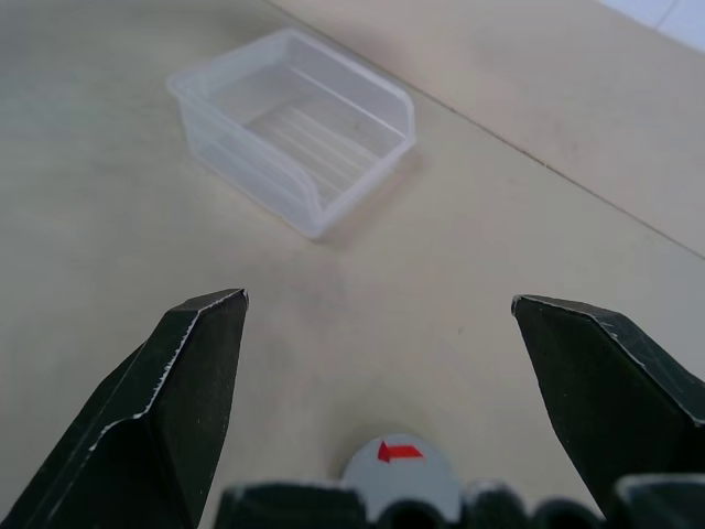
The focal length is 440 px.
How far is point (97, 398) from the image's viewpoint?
0.06 metres

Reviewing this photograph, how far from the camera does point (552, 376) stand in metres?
0.09

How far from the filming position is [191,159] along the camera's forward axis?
0.834 ft

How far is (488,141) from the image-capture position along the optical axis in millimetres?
335

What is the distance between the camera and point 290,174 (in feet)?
0.71

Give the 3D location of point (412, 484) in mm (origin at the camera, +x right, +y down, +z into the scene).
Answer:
(27, 89, 171)

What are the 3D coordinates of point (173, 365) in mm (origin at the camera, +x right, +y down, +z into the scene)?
(-26, 16, 64)

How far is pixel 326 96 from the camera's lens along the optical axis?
0.31 m

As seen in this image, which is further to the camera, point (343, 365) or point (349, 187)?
point (349, 187)

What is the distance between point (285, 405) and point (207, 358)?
115 mm

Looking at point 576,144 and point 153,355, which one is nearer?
point 153,355

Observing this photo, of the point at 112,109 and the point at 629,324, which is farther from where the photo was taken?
the point at 112,109

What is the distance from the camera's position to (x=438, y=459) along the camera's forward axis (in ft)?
0.57

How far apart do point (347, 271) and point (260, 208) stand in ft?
0.20

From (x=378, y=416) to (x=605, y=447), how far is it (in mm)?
126

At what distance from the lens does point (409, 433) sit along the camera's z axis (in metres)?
0.18

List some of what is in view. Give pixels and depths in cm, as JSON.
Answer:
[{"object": "lid", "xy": [398, 470], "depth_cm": 17.3}, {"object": "box", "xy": [297, 128], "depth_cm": 28.4}]

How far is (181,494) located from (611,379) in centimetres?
6.9
